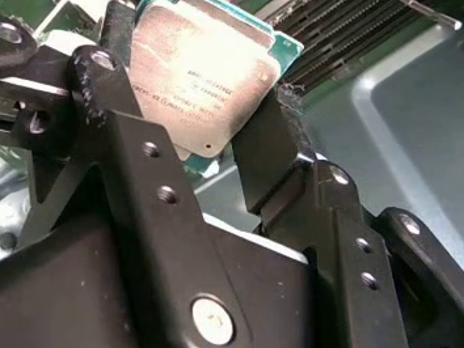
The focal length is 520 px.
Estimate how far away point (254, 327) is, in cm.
7.3
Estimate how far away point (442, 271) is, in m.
0.101
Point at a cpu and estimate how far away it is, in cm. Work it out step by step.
Location: (203, 79)
Opposite edges: (131, 41), (253, 111)
Apparent size = √((253 - 131)² + (111 - 41)²) = 141 px
Actual size ≈ 4.0 cm
Depth = focal length · actual size / apparent size = 520 · 4.0 / 141 = 14.8 cm
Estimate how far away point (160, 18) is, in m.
0.139
